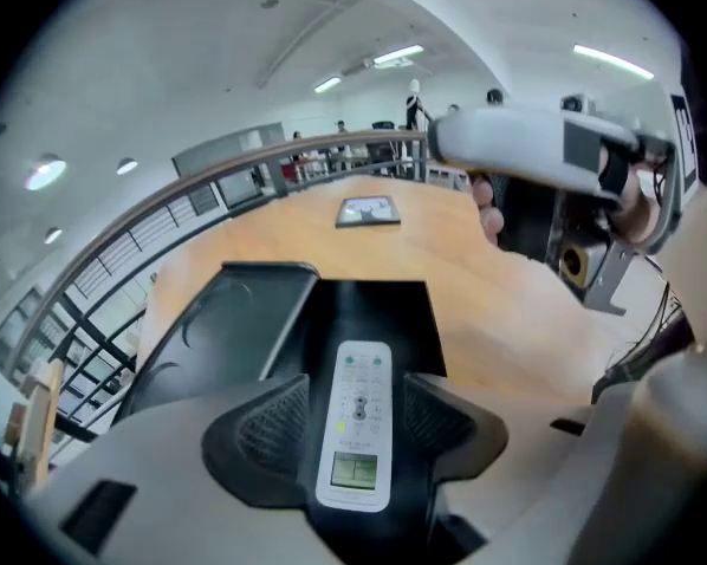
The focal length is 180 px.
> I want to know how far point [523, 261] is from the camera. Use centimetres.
About 30.5 cm.
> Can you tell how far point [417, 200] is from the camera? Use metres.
Depth: 0.594 m.
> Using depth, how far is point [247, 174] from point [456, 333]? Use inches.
Around 304.8 in, point to point.
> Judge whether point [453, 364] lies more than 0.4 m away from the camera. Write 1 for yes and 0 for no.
0
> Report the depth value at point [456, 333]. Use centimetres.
Roughly 21.6 cm.
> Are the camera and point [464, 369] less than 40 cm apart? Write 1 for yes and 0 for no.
1
